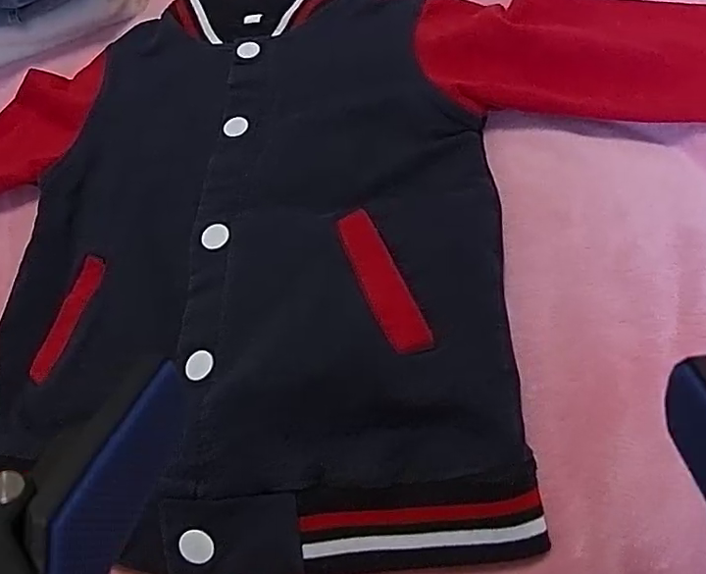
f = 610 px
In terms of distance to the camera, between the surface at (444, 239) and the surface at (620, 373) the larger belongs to the surface at (444, 239).
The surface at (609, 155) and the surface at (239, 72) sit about 25 centimeters from each other.
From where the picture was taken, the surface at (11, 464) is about 30 centimeters away.
